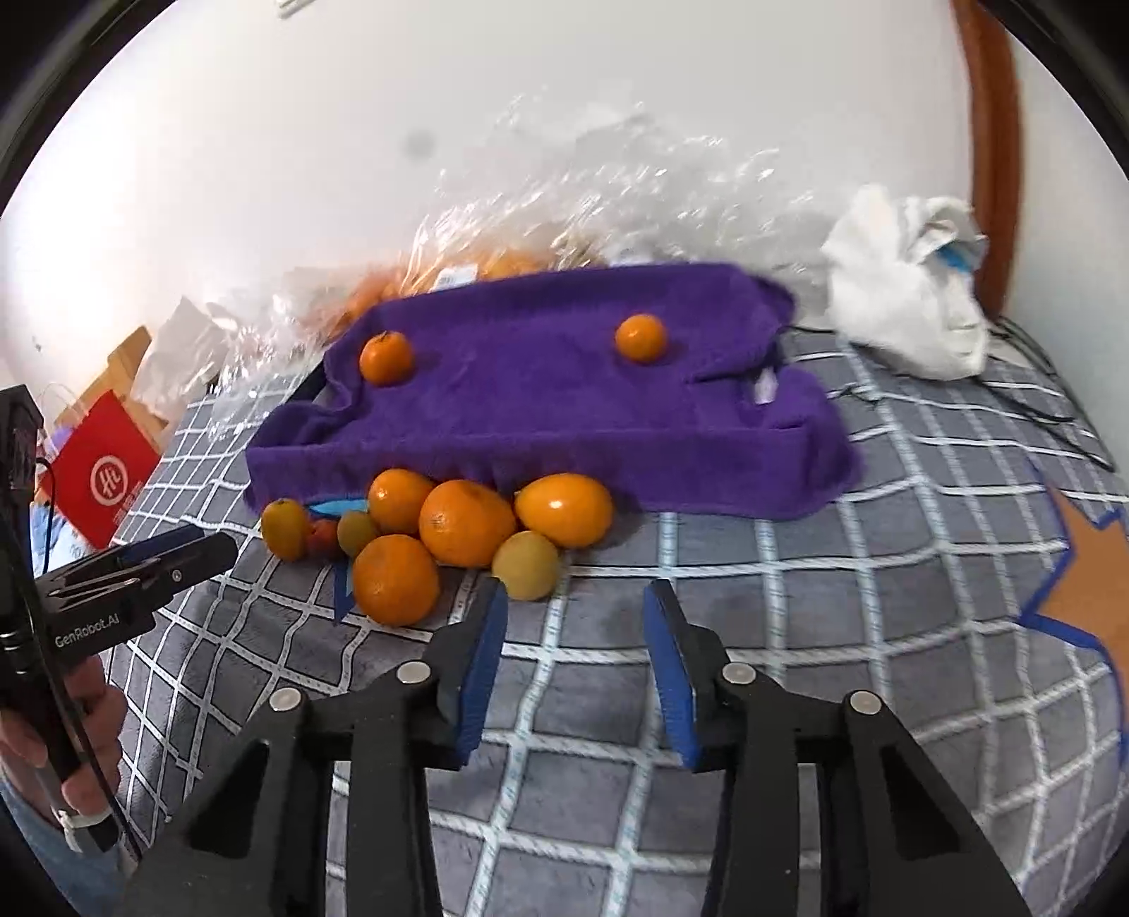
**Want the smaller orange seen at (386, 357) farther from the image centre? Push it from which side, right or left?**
right

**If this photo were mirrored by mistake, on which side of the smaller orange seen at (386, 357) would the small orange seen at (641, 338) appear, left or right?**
left

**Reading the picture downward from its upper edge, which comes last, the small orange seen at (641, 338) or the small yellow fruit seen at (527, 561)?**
the small yellow fruit

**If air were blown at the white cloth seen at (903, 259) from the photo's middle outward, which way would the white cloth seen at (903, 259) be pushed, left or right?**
right

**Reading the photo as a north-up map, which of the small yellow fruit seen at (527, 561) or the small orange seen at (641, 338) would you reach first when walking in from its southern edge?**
the small yellow fruit

